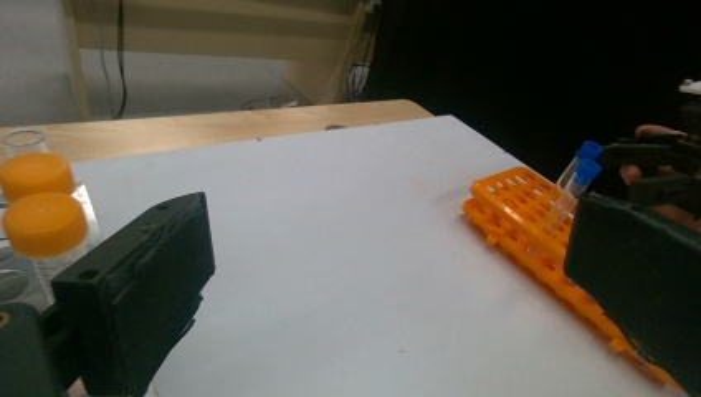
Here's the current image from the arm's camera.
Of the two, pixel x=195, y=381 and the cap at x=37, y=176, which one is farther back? Pixel x=195, y=381.
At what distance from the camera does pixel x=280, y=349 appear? Approx. 9.3 inches.
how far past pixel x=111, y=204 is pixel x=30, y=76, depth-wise Approx. 51.2 inches.
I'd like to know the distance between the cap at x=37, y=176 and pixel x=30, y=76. Approx. 80.3 inches.
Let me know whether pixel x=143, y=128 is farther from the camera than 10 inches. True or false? True.
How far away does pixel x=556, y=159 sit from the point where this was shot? Approx. 42.8 inches.
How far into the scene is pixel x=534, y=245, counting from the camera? Approx. 13.7 inches.
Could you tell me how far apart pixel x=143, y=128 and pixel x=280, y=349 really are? Approx. 12.7 inches.
